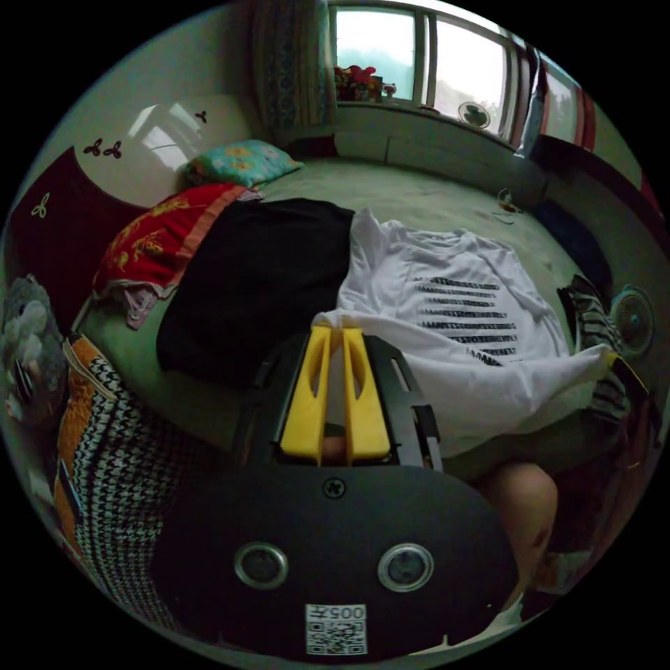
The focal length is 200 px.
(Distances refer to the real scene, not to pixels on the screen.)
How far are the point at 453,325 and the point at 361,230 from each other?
0.921ft

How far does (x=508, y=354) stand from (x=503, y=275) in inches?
10.93

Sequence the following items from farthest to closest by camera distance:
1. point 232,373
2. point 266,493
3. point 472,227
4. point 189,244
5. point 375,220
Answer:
point 472,227 > point 189,244 > point 375,220 > point 232,373 > point 266,493

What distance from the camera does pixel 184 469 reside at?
0.46 m

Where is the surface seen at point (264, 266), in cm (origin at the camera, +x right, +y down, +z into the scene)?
(-13.5, -13.2, 32.5)

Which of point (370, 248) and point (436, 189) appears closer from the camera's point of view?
point (370, 248)

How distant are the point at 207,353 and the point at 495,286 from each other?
0.69 meters

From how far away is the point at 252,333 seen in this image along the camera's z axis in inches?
11.19

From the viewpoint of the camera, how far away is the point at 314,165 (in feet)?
3.57

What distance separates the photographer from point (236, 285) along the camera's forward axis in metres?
0.30

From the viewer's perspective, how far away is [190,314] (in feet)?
0.91

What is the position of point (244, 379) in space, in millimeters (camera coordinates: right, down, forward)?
(-147, 62, 282)

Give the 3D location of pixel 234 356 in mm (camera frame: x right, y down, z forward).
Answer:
(-159, 27, 275)

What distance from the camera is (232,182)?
0.66m

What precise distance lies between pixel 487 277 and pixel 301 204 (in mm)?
537

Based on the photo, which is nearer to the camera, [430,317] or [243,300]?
[243,300]

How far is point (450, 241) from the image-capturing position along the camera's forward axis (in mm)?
514

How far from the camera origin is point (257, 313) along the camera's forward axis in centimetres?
29.2

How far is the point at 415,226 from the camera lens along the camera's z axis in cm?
57.1

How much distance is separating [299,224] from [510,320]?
0.55m

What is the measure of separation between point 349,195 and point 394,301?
25.27 inches

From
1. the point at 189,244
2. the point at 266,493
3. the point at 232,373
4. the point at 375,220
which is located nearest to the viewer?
the point at 266,493

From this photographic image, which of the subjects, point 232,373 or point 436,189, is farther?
point 436,189
